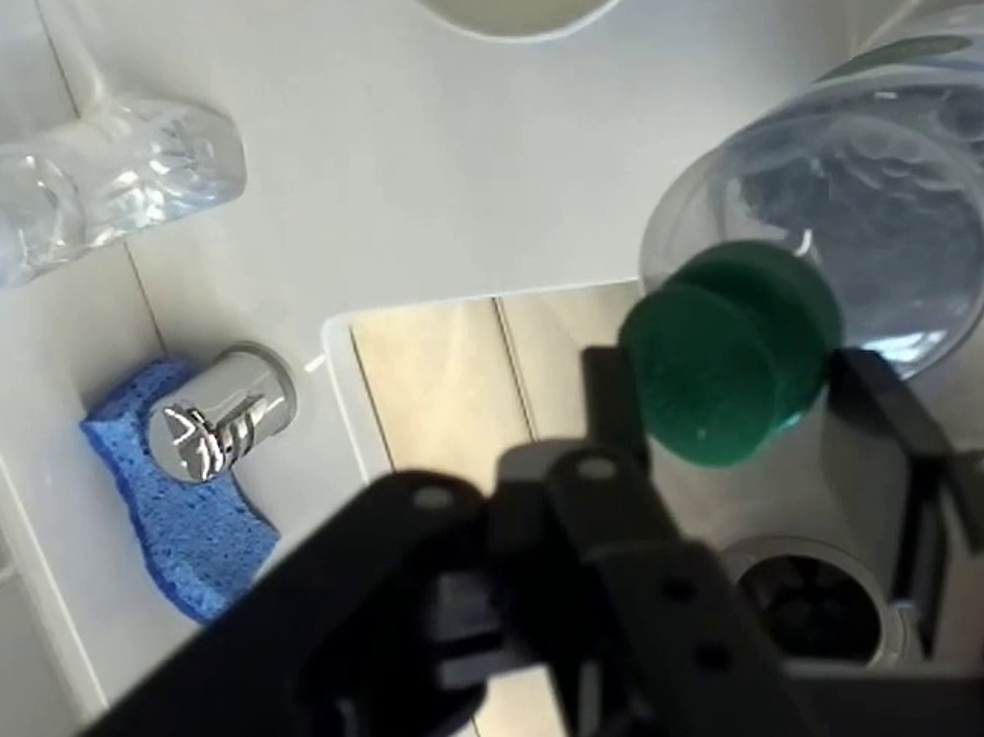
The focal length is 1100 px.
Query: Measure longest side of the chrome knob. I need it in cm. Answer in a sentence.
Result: I'd put the chrome knob at 7.1 cm.
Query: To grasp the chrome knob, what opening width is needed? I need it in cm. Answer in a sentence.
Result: My estimate is 4.1 cm.
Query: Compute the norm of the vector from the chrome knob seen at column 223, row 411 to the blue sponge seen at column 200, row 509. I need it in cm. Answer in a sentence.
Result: That's roughly 5.8 cm.
